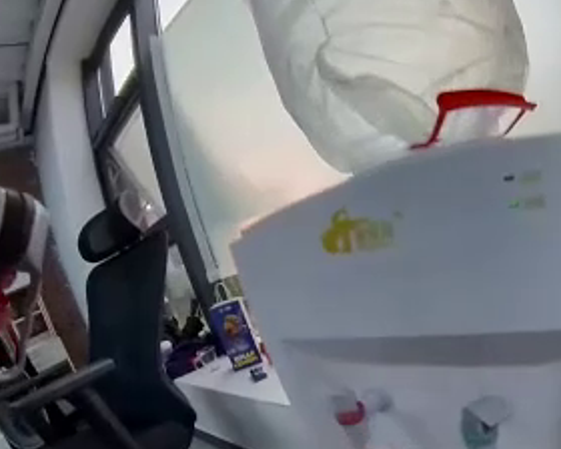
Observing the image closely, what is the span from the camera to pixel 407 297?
6.47 inches

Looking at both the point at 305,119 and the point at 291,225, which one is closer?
the point at 291,225

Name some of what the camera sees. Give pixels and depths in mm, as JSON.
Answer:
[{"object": "taps", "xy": [487, 415], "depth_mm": 130}]

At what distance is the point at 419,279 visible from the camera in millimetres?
157

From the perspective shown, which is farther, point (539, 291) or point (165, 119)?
point (165, 119)

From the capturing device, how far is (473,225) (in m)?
0.13

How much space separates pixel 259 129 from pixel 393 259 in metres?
1.04

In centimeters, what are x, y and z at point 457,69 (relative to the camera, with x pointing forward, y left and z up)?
(18.6, -11.2, 11.6)

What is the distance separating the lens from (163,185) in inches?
58.88

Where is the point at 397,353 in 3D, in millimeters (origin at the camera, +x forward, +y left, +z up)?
(180, -76, -86)

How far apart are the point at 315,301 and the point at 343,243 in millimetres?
55

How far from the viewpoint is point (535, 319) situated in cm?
11.1

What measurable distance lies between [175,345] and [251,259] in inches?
64.42

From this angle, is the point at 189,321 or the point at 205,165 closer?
the point at 205,165

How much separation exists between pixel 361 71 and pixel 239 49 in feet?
3.65

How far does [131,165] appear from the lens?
210.1 centimetres

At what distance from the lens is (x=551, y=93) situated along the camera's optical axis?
1.591ft

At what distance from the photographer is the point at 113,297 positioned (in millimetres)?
1016
